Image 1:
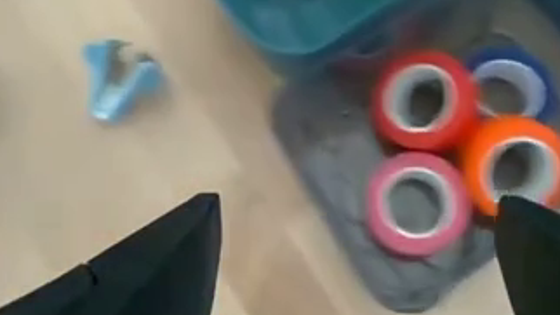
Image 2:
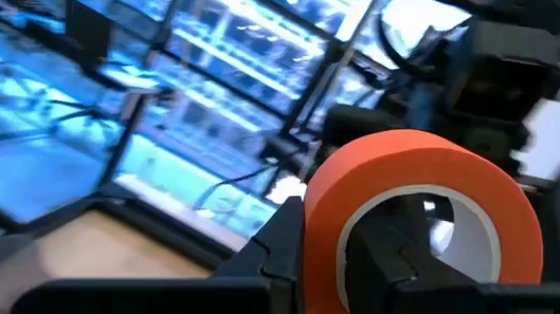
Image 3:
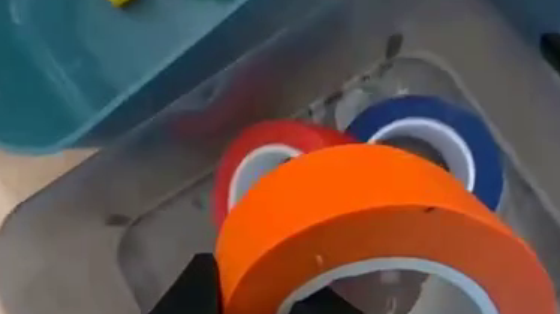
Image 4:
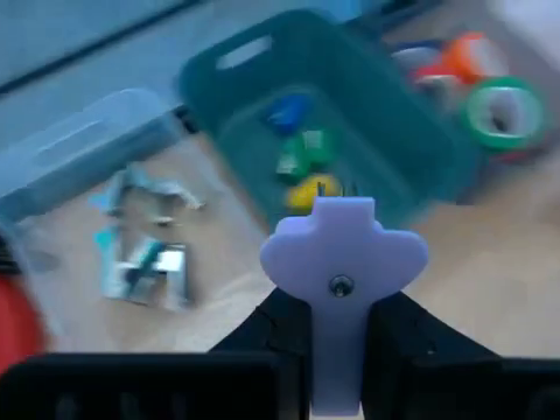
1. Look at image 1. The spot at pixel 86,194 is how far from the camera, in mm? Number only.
392
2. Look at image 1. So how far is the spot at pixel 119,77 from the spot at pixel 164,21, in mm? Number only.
54
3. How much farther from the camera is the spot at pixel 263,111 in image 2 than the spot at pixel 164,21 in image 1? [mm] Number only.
2962
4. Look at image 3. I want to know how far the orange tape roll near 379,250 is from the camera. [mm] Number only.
83
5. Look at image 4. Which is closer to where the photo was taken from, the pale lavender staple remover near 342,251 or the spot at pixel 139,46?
pale lavender staple remover near 342,251
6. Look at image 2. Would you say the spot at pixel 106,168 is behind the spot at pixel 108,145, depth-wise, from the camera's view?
No
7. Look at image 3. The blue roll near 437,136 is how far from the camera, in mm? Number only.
200
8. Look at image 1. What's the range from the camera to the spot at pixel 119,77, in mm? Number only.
408
